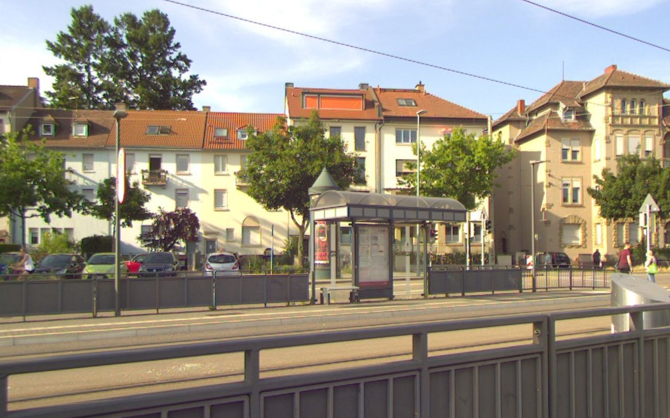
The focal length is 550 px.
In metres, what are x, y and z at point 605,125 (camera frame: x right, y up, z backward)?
(24.35, 7.21, -51.47)

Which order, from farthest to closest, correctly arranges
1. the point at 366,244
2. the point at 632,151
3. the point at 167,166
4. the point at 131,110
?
the point at 131,110 > the point at 167,166 > the point at 632,151 > the point at 366,244

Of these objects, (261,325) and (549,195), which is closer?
(261,325)

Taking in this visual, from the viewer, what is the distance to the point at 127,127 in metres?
48.5

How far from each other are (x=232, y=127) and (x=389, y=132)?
1426cm

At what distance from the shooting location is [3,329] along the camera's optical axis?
9.08m

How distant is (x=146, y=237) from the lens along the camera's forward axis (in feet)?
154

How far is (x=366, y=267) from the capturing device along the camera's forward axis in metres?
16.6

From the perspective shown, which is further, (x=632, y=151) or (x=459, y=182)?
(x=632, y=151)

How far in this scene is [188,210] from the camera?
42.1 meters

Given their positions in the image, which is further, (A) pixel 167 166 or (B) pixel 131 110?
(B) pixel 131 110

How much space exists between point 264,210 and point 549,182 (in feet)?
86.9

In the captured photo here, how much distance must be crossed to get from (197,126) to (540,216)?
32.6 m

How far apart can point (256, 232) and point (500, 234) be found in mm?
26391

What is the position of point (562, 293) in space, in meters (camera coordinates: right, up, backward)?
(6.85, -2.47, -16.95)

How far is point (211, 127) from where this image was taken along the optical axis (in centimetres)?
4980

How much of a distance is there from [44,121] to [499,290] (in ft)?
144

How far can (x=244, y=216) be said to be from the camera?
1896 inches

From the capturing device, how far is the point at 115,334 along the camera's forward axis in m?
9.72

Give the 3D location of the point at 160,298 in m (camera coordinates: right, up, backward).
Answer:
(-4.24, -2.08, -13.15)

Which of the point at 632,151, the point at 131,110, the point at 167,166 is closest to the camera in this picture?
the point at 632,151

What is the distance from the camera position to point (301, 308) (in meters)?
12.5

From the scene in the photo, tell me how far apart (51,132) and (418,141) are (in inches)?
1216
